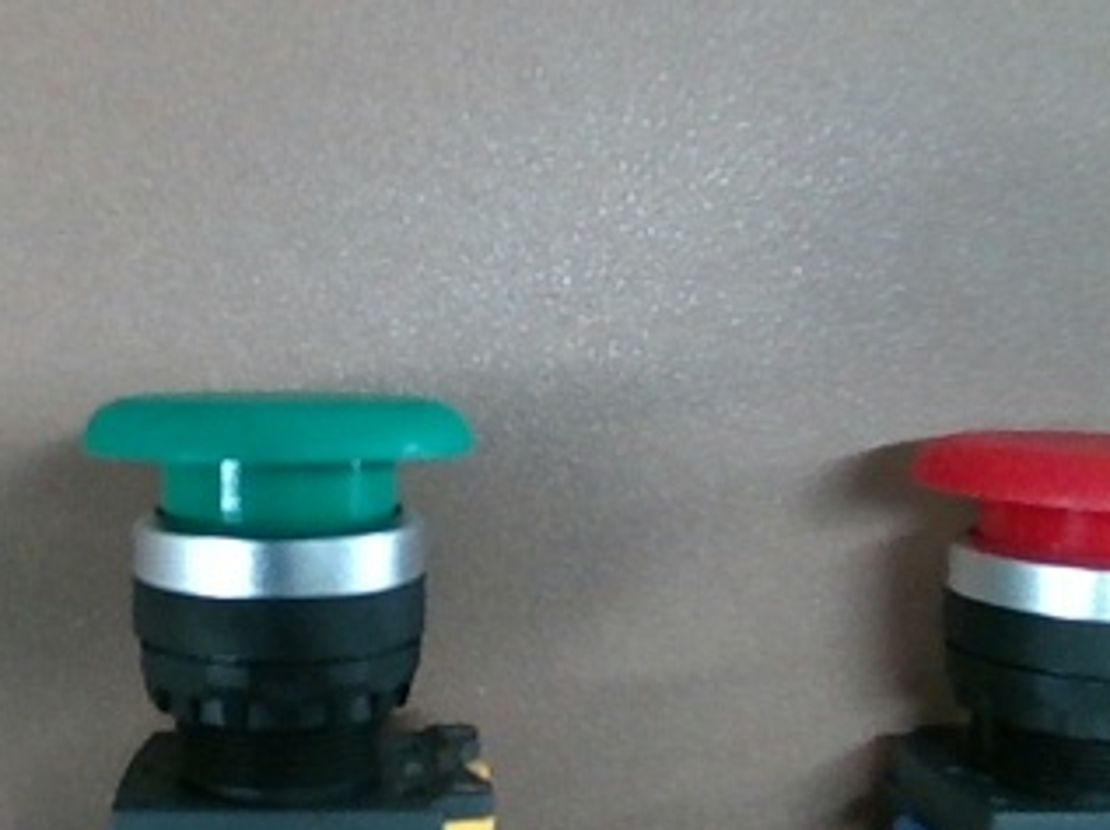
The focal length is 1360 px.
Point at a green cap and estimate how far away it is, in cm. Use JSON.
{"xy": [264, 467], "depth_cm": 12.9}
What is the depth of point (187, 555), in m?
0.129
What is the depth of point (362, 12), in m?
0.157
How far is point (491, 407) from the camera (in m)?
0.161
